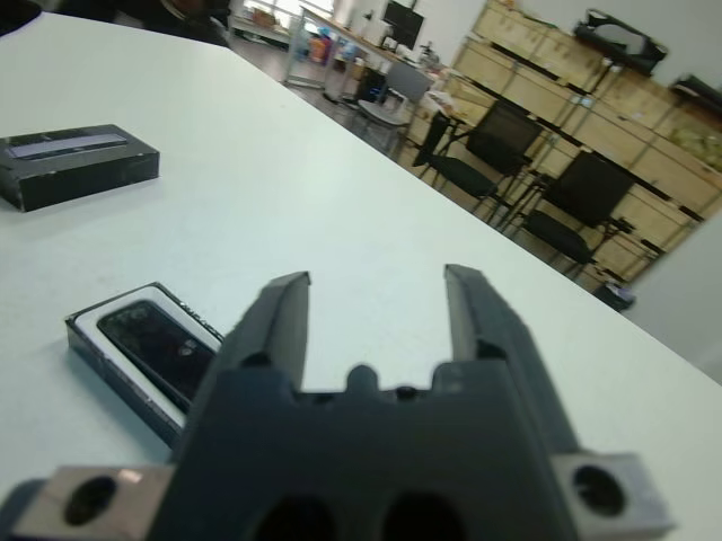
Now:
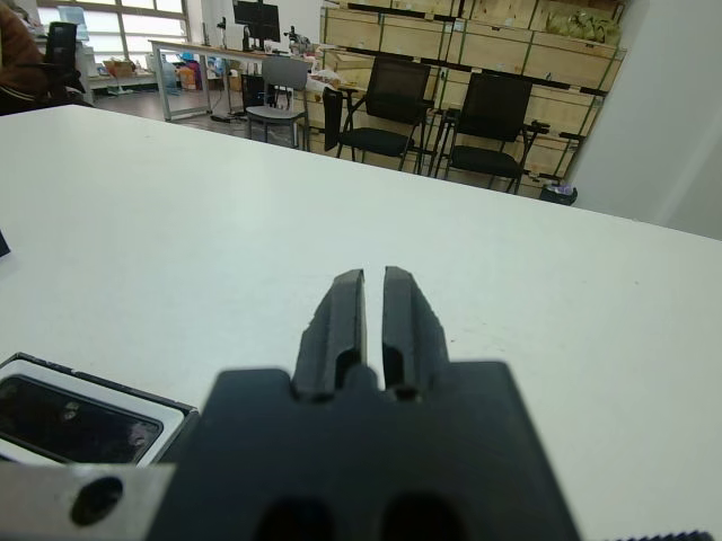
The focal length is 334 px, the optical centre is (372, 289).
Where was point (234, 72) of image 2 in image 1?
[359, 61]
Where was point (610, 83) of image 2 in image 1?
[711, 213]
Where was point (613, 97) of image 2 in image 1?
[707, 227]
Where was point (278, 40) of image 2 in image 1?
[411, 48]
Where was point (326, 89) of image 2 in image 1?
[438, 112]
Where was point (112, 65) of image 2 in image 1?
[258, 13]
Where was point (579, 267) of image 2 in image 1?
[627, 393]
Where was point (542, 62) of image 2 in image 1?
[653, 166]
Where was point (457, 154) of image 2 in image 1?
[534, 218]
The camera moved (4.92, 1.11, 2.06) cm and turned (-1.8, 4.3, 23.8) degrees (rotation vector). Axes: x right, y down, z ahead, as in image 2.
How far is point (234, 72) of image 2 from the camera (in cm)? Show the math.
Match in image 1: (359, 61)
Lens distortion: small
Corrected for the turn = (359, 61) rotated by (1.8, -4.3, -23.8) degrees = (237, 73)
Shift in x = 237 - 234 = 3 px, too small to triangulate
Depth ≈ 434.1 cm
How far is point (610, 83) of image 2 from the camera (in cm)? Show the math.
Match in image 1: (711, 213)
Lens distortion: too large to triangulate
Depth ≈ 238.2 cm
